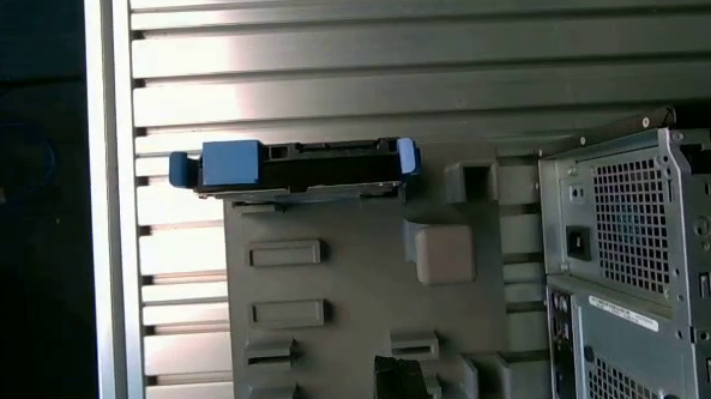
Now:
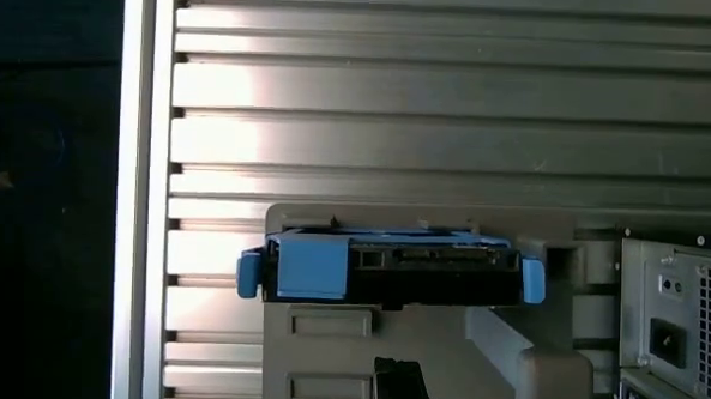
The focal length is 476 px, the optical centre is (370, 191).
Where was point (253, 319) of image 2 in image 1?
[218, 259]
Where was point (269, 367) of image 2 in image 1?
[233, 297]
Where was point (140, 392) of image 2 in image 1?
[123, 332]
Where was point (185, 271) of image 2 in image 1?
[155, 223]
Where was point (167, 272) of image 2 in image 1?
[138, 224]
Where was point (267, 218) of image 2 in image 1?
hidden
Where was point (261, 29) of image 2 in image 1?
[205, 4]
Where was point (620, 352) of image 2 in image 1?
[545, 262]
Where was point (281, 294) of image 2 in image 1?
[206, 183]
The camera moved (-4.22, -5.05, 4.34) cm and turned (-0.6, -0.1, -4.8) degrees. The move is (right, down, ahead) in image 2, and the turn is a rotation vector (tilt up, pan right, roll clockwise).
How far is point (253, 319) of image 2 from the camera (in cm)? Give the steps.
Same point in image 1: (218, 259)
Lens distortion: small
Without the rotation = (218, 259) rotated by (0.6, 0.1, 4.8) degrees = (214, 241)
Shift in y = 241 - 319 = -78 px
Pixels from centre = 241 - 191 = 50 px
Depth = (focal length · move down - pixels from centre · move ahead) / shift = (476 · (-5.05) - 50 · 4.34) / (-78) = (-2403.8 - 217) / (-78) = -2620.8 / (-78) = 33.6 cm
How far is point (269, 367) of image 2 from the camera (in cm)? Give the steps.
Same point in image 1: (233, 297)
Lens distortion: small
Without the rotation = (233, 297) rotated by (0.6, 0.1, 4.8) degrees = (226, 280)
Shift in y = 280 - 367 = -87 px
Pixels from centre = 280 - 191 = 89 px
Depth = (focal length · move down - pixels from centre · move ahead) / shift = (476 · (-5.05) - 89 · 4.34) / (-87) = (-2403.8 - 386.26) / (-87) = -2790.06 / (-87) = 32.1 cm
